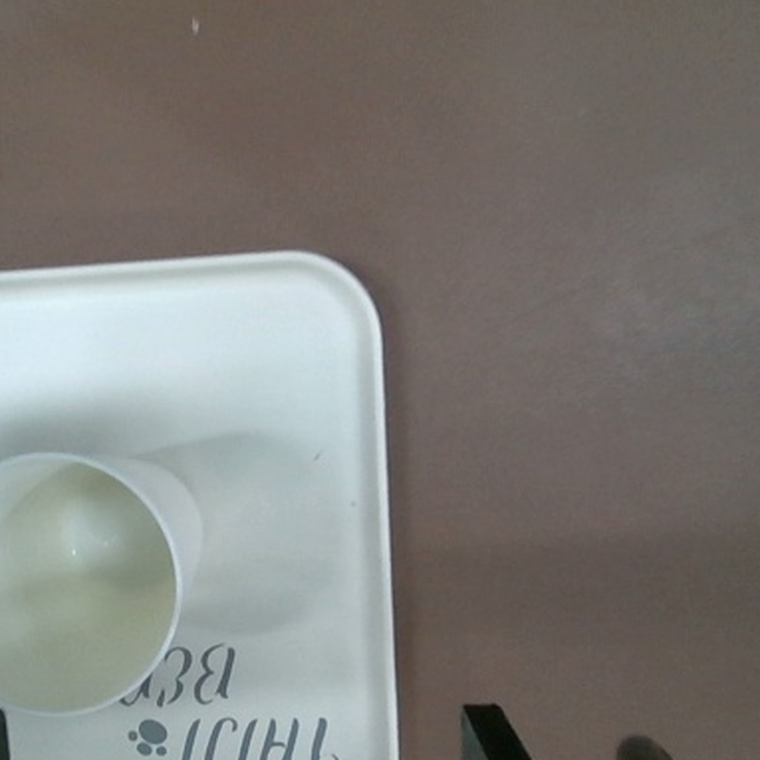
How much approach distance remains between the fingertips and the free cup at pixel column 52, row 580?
Estimated 12.3 centimeters.

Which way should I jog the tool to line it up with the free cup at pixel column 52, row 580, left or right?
Going by the photo, left.

